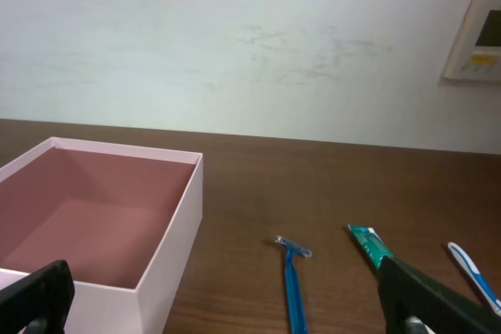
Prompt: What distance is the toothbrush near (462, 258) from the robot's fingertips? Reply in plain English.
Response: The gap from the gripper tips to the toothbrush near (462, 258) is around 361 mm.

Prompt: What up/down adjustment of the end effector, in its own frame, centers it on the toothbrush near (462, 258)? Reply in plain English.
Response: In the end effector's frame, the vertical correction needed to align with the toothbrush near (462, 258) is 157 mm down.

